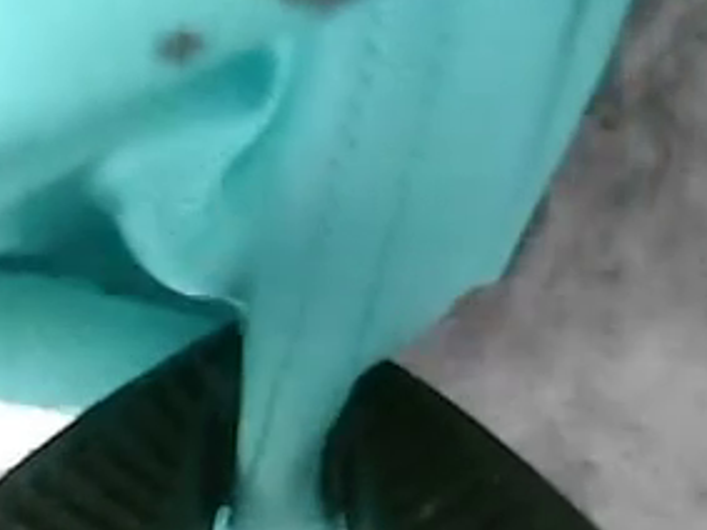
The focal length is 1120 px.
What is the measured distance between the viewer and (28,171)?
11.2 cm

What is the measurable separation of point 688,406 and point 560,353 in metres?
0.017

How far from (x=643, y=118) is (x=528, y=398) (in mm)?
38

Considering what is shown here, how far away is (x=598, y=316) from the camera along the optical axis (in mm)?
128

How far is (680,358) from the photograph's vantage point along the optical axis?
131 millimetres

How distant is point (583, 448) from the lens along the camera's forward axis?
13.9 centimetres

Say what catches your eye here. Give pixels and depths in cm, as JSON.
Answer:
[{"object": "white label", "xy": [3, 438], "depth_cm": 13.7}]

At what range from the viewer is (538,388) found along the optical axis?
134mm

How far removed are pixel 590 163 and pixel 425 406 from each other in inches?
1.21

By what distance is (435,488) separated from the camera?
108 mm

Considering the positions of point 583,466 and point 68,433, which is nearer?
point 68,433

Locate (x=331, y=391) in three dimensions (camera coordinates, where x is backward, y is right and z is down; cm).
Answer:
(-12.2, -0.2, 1.3)

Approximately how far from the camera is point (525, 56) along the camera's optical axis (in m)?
0.103

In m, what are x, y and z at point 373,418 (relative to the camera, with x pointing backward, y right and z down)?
(-0.119, 0.002, 0.016)

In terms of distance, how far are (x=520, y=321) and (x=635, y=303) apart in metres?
0.013

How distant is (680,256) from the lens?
123 millimetres
